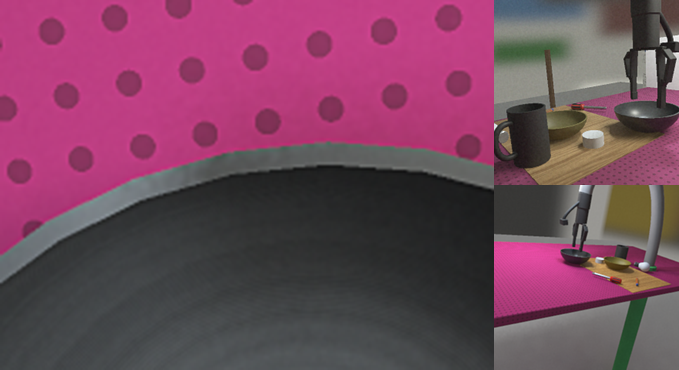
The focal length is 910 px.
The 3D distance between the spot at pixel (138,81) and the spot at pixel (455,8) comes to 6 cm.
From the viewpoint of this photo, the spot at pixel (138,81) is 17 cm away.
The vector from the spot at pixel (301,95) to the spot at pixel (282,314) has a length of 4 cm.
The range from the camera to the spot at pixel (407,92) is 17 cm.
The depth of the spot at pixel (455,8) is 17 cm.
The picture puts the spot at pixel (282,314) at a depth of 17 cm.
